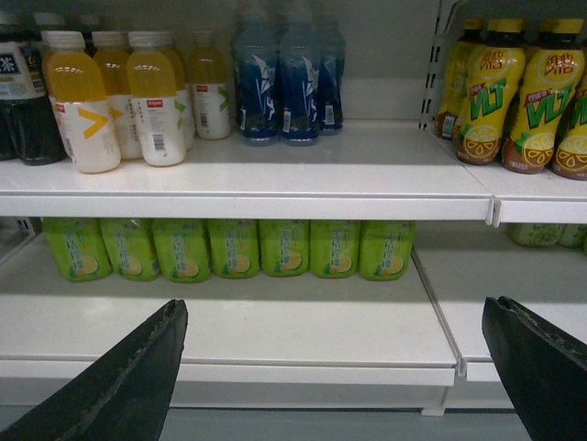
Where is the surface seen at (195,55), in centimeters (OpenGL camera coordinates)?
(-17.5, 29.2, -61.9)

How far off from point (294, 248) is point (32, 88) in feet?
1.56

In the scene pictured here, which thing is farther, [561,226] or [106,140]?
[561,226]

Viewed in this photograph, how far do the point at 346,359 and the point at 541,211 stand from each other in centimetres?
34.7

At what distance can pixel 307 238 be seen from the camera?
0.69m

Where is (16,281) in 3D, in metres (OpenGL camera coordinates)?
(-0.563, -0.107, -0.726)

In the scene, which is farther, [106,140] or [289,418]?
[289,418]

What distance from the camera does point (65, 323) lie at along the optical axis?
62.8cm

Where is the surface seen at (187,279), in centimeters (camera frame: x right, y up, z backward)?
(-21.5, -10.0, -70.7)

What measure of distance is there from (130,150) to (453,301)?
616 millimetres

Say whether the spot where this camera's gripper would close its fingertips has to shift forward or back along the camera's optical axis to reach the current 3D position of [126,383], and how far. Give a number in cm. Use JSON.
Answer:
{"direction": "back", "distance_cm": 3.1}

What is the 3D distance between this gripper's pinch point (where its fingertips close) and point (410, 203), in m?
0.40

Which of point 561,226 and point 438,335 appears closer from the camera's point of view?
point 438,335

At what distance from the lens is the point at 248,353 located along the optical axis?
582mm

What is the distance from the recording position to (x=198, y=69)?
0.62m

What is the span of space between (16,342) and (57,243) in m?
0.17

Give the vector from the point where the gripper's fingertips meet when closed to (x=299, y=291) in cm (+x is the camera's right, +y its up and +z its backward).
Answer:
(-0.8, -9.9, -60.0)

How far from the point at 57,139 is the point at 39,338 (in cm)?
32.7

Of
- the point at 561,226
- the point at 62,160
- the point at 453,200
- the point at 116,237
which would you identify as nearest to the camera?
the point at 453,200

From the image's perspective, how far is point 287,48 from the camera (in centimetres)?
58.9

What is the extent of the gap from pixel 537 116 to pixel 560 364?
543 millimetres

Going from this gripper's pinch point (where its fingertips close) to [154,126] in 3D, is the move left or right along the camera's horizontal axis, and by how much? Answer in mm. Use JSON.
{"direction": "left", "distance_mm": 214}

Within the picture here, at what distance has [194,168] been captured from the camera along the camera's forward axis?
1.816 feet

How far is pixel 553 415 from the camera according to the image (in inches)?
3.00

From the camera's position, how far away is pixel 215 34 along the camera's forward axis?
653 millimetres

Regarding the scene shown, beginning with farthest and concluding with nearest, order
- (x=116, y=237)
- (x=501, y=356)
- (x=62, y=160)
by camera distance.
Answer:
(x=116, y=237), (x=62, y=160), (x=501, y=356)

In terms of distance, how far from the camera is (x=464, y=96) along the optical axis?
0.63 m
